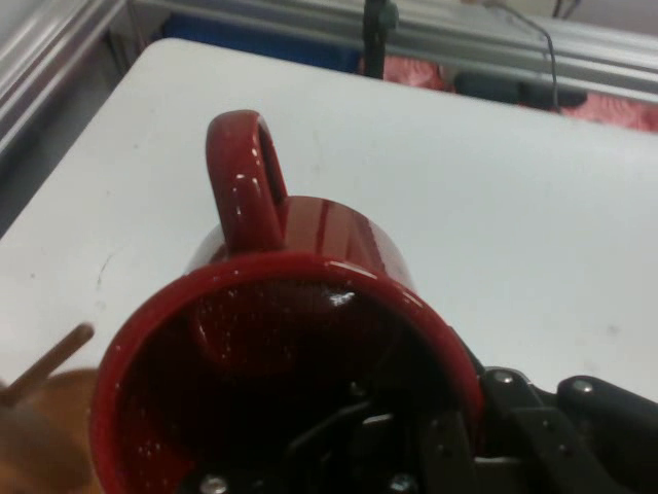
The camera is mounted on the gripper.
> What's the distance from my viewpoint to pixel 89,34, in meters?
Its depth is about 0.86 m.
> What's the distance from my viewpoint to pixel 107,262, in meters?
Its depth is about 0.54 m.
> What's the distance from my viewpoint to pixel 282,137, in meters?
Its depth is about 0.63 m.
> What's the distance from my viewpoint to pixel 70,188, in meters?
Its depth is about 0.59 m.
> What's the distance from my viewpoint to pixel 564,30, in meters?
Its depth is about 0.80 m.
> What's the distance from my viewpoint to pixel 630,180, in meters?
Its depth is about 0.59 m.
